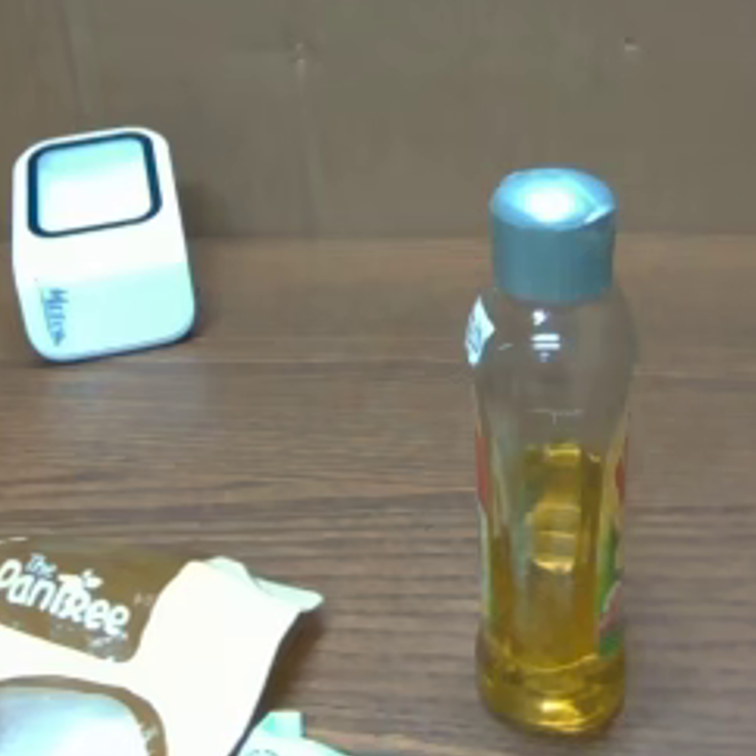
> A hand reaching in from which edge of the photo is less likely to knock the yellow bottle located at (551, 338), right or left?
left
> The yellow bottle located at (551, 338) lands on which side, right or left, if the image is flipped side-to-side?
left
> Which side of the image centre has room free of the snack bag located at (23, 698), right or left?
right
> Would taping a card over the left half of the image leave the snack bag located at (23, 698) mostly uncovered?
no
